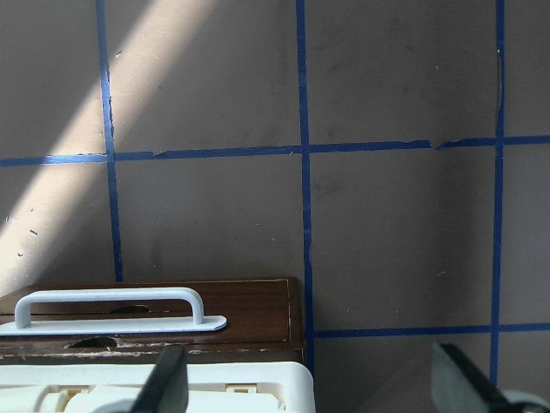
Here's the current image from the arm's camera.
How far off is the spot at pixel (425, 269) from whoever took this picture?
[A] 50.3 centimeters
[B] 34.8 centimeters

A

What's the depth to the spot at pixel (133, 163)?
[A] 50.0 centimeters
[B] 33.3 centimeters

A

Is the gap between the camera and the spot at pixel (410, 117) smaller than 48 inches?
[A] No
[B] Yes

B

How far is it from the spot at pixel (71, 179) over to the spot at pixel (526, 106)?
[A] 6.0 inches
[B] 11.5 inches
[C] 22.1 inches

C

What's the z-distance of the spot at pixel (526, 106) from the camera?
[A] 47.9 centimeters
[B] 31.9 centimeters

A

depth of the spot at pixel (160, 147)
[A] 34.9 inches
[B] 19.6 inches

B

